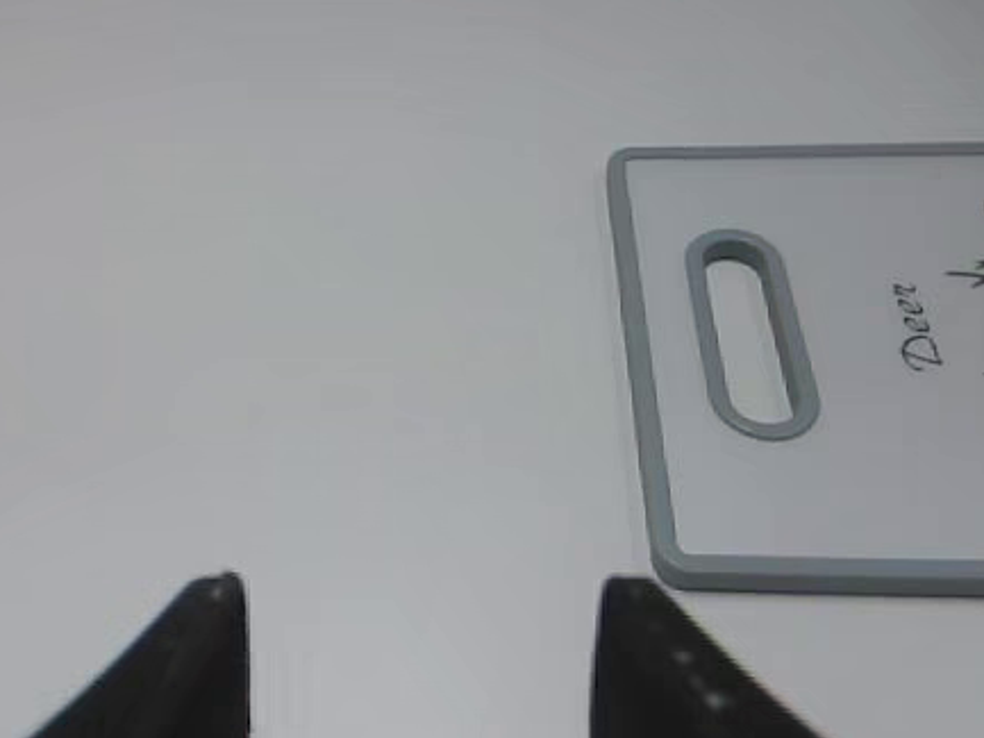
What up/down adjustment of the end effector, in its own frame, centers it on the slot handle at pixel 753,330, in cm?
7.6 down
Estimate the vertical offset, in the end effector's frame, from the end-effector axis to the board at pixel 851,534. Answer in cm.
12.0 down
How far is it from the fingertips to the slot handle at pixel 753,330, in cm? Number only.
36.9
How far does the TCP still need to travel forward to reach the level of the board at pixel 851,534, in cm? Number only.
24.3
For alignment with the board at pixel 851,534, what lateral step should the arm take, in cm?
15.3 right
